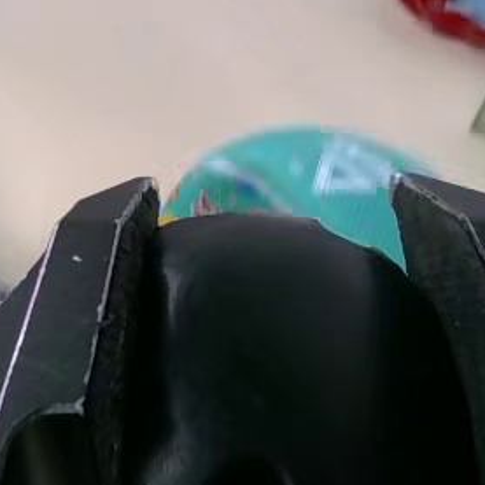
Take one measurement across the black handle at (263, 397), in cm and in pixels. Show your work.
Actual size ≈ 3.5 cm
Edge pixels: (139, 397), (463, 397)
Size in pixels = 463 − 139 = 324 px
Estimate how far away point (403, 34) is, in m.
0.71
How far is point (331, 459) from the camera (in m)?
0.06
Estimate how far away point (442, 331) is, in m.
0.08
